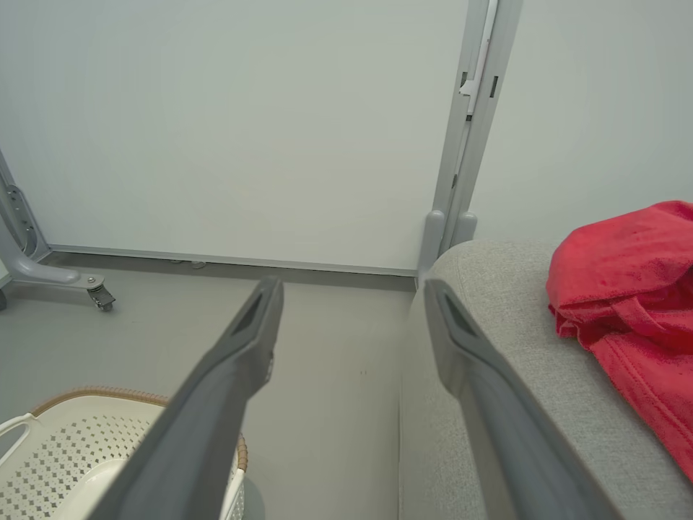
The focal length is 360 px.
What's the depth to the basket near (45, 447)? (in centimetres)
43.5 cm
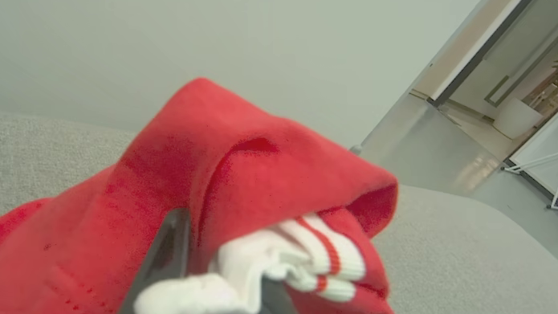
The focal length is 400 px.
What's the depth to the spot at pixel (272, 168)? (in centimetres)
10.1 cm
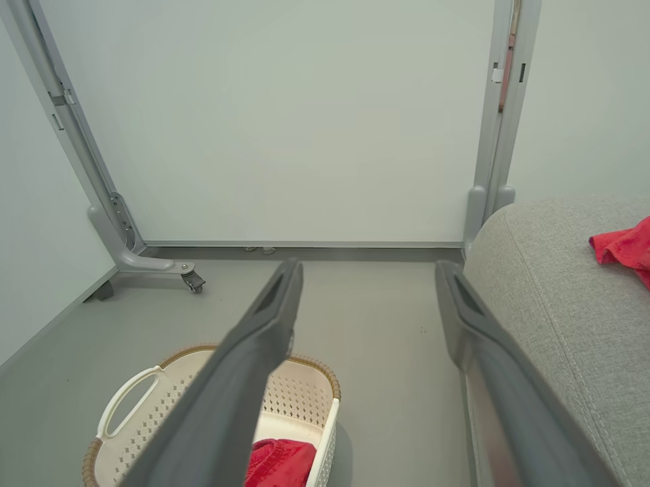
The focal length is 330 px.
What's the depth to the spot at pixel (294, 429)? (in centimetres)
56.0 cm
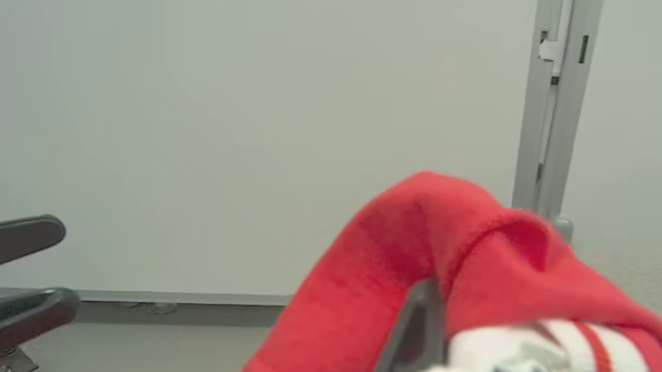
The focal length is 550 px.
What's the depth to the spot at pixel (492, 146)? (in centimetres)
76.0 cm
